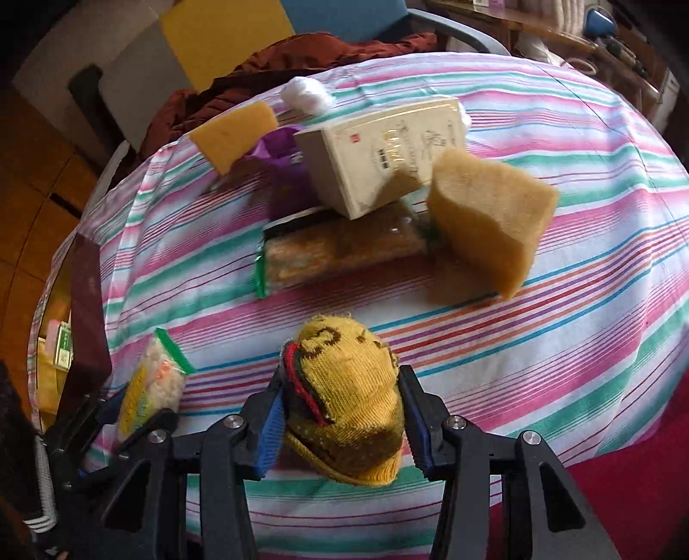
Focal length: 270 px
**Question:** From this vantage point, how far off is the surface at (x=543, y=244) (mm)? A rough figure will do.
**Answer:** approximately 138 mm

**Question:** From this vantage point, how far off is the surface at (x=175, y=453) (mm)? A rough figure will do.
**Answer:** approximately 62 mm

**Question:** From this vantage point, how far off is the surface at (x=449, y=135) (mm)? A rough figure will do.
**Answer:** approximately 132 mm

**Question:** From this vantage point, how far off is the surface at (x=339, y=417) (mm)? A rough figure will do.
**Answer:** approximately 89 mm

